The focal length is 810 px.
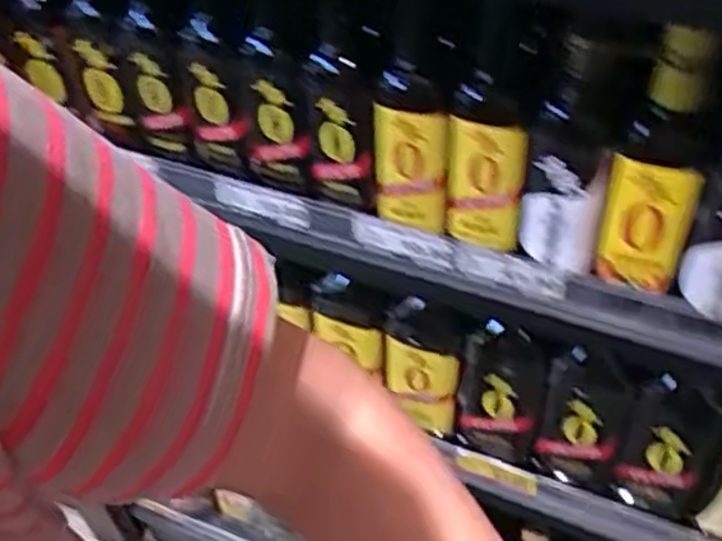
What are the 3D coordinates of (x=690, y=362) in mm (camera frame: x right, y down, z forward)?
(260, 72, 625)

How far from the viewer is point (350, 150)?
674mm

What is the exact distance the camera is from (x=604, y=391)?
0.73 meters

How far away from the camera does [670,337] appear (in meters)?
0.62

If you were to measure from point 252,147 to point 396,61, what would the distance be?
0.18 m

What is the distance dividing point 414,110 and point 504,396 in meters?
0.32

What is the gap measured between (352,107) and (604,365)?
31.2 cm

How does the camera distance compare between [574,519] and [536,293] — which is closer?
[536,293]

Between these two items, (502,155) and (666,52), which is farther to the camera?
(502,155)

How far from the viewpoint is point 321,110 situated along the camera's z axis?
2.158 feet

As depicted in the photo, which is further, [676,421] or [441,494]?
[676,421]

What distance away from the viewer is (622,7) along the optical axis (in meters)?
0.47

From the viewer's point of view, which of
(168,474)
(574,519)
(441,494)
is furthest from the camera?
(574,519)

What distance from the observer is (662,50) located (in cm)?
49.8

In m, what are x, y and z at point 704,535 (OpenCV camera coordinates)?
(0.342, 0.263, 0.788)

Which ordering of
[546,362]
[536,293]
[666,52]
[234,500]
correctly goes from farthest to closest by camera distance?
[234,500] > [546,362] > [536,293] > [666,52]

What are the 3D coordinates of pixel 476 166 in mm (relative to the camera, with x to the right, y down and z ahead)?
(91, -82, 628)

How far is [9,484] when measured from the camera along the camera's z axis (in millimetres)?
230

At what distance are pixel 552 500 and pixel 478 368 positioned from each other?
194 millimetres

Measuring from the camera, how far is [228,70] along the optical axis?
2.257 feet

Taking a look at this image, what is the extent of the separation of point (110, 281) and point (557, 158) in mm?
411

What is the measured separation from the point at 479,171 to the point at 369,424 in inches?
12.62

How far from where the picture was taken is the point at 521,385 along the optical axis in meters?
0.78
